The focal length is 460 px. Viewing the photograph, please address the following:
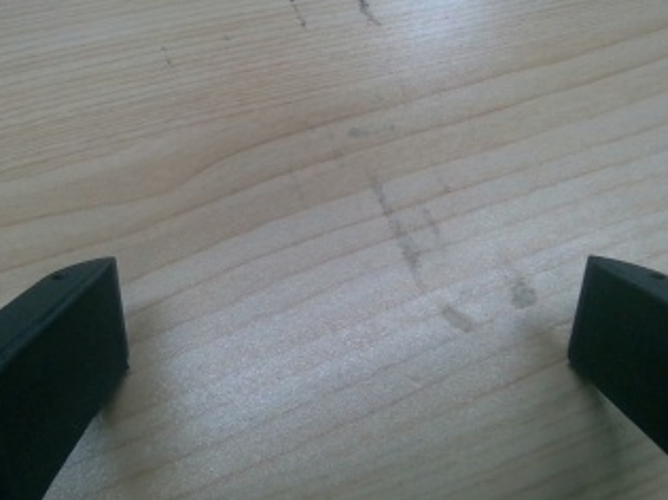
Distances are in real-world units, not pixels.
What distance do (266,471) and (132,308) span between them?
4.7 centimetres

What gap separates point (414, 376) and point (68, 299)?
6.9 centimetres

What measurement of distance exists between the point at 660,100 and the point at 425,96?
0.07 meters

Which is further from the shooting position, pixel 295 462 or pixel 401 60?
pixel 401 60

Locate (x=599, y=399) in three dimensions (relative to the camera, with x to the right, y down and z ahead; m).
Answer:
(0.056, 0.032, 0.101)

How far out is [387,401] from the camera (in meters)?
0.10

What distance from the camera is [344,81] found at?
135mm

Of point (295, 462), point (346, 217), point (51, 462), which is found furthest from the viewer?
point (346, 217)

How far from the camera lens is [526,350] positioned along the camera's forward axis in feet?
0.34

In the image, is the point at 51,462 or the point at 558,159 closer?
the point at 51,462

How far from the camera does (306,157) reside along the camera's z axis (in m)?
0.12

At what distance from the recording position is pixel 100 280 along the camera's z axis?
75 mm

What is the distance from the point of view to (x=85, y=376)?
0.07m

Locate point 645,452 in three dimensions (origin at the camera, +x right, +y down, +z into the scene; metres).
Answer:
(0.063, 0.041, 0.097)

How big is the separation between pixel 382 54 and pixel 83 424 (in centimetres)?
12.4

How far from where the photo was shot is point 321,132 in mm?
126

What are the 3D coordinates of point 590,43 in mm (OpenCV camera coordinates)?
(78, -64, 146)

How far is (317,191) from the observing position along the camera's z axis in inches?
4.67

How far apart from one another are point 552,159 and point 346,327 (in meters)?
0.07

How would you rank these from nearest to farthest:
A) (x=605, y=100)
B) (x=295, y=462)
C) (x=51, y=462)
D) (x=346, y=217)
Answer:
1. (x=51, y=462)
2. (x=295, y=462)
3. (x=346, y=217)
4. (x=605, y=100)

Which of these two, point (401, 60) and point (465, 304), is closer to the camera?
point (465, 304)

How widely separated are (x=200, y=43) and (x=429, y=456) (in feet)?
0.42

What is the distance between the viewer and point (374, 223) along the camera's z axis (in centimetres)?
11.5
